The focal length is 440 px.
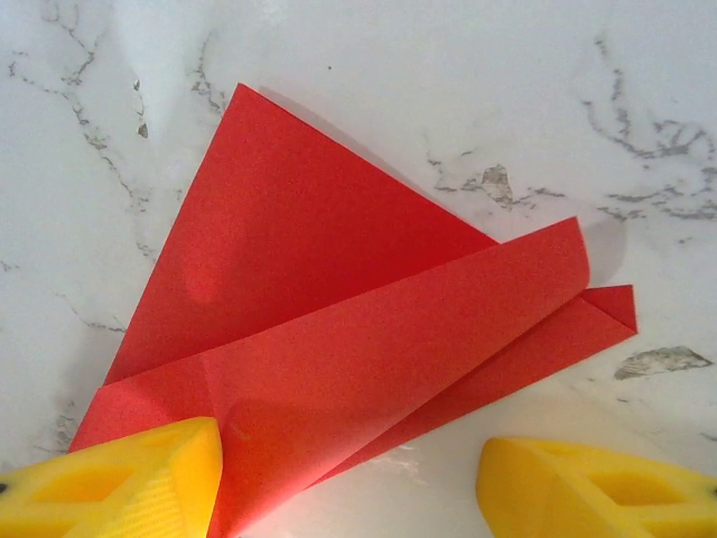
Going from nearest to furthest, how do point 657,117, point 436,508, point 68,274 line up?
point 657,117, point 436,508, point 68,274

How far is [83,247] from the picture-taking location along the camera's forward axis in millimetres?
111

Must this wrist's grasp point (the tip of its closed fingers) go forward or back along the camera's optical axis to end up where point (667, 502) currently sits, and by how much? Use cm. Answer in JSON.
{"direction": "back", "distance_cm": 2.9}

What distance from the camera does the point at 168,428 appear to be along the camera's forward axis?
8.4cm

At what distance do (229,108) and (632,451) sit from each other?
0.341 ft

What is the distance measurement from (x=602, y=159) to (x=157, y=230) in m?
0.09

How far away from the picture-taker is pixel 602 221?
3.00 inches

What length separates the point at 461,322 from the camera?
79 mm

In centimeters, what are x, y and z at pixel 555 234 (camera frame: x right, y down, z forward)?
(3.5, -0.7, 7.7)

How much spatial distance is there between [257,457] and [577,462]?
0.06m

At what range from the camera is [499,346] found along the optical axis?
0.255 feet

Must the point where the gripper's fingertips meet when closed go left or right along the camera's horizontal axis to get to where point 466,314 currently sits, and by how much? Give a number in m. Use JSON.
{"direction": "right", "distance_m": 0.019}

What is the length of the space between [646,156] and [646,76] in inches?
0.50

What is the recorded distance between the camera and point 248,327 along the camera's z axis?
0.10m

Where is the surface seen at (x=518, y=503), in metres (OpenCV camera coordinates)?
(0.030, 0.043, 0.082)

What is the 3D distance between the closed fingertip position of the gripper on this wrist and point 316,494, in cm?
2.1

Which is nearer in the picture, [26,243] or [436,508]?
[436,508]

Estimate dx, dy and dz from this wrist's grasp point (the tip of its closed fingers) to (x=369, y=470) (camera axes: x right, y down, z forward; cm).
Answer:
(0.2, 0.7, 0.4)

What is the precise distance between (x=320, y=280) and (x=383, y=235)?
0.02m

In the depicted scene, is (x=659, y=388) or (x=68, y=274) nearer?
(x=659, y=388)

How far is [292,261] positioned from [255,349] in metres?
0.02

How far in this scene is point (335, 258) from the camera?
90 millimetres

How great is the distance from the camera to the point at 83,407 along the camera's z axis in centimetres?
12.0

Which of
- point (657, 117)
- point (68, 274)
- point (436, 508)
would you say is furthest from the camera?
point (68, 274)

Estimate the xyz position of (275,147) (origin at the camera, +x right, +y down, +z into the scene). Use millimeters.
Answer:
(-17, -26, 91)

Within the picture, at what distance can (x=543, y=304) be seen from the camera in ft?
0.25
